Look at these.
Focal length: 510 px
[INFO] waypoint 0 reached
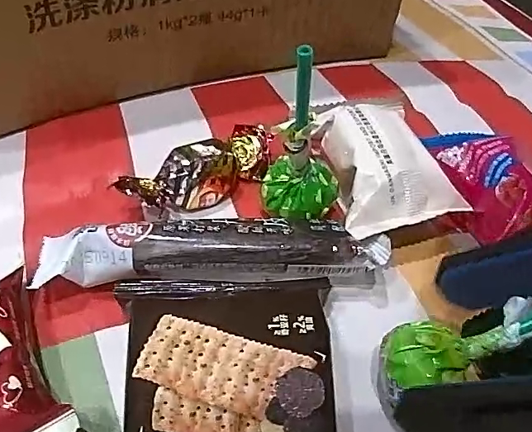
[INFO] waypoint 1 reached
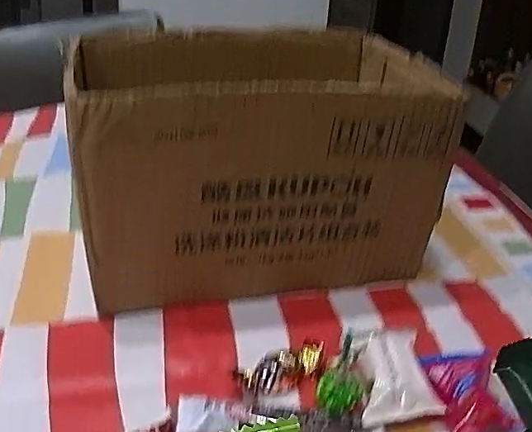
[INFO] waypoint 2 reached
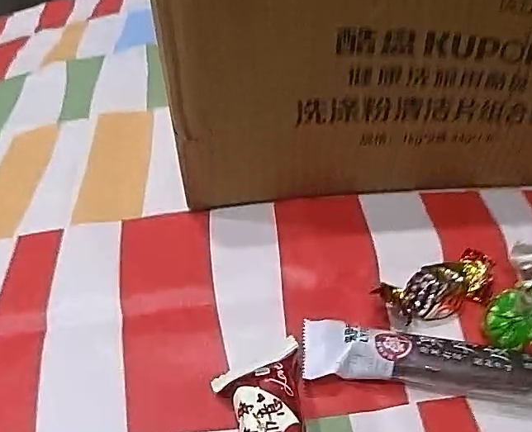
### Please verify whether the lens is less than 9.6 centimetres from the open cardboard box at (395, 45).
Nope.

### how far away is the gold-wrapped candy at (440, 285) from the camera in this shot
Around 19 centimetres.

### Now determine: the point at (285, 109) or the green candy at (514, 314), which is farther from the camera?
The point at (285, 109) is more distant.

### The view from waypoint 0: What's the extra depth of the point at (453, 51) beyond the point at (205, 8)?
The gap is 9 centimetres.

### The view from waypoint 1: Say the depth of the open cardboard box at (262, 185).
The camera is 29 centimetres from the open cardboard box at (262, 185).

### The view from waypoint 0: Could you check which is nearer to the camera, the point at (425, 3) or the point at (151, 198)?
It looks like the point at (151, 198) is nearer.

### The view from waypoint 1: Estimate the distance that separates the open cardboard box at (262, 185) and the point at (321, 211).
The distance is about 4 centimetres.

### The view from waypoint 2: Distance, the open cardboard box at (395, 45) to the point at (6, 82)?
It's about 34 centimetres.

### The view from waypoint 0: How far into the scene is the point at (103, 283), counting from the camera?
I'd say 15 centimetres.

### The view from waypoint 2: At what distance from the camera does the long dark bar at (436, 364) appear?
The camera is 17 centimetres from the long dark bar at (436, 364).

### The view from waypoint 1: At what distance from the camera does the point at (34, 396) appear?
It's 25 centimetres away.

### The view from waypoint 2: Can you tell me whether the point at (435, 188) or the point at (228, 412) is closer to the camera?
The point at (228, 412) is closer to the camera.

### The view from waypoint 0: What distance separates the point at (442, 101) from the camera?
24 centimetres.

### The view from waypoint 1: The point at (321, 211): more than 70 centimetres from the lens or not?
Nope.

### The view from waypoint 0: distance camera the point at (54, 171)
That's 19 centimetres.

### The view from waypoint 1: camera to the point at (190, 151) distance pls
It's 26 centimetres away.

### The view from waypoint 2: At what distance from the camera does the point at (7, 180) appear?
Somewhere near 28 centimetres.

